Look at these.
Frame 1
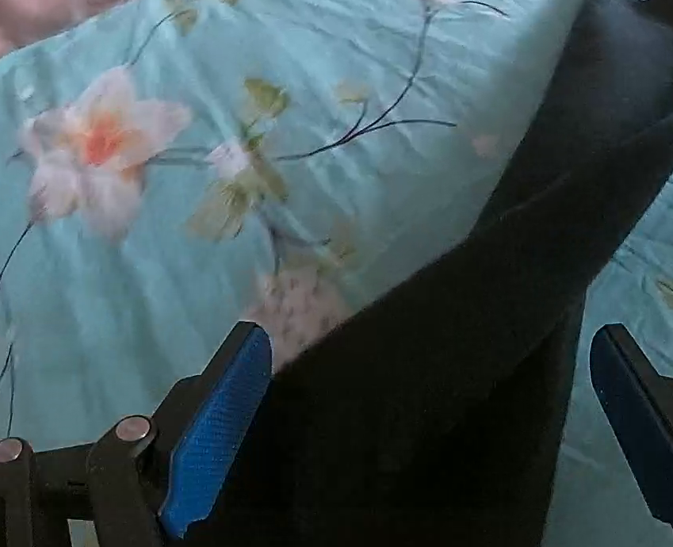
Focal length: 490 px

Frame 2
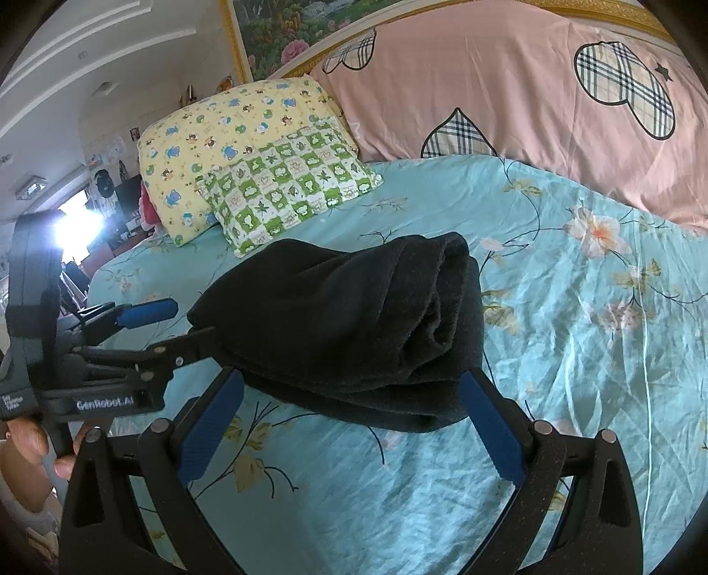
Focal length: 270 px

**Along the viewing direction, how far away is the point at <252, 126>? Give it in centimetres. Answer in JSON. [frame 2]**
{"value_cm": 50.0}

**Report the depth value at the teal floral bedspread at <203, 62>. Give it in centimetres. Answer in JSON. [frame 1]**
{"value_cm": 26.1}

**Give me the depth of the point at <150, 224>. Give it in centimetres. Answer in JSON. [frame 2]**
{"value_cm": 49.1}

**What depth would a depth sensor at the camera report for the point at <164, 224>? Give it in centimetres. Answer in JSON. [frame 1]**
{"value_cm": 22.7}

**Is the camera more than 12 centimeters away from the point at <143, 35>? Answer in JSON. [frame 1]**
{"value": true}

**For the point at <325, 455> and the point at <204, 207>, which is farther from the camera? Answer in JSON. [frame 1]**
{"value": "point at <204, 207>"}

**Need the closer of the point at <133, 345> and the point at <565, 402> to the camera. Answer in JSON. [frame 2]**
{"value": "point at <565, 402>"}

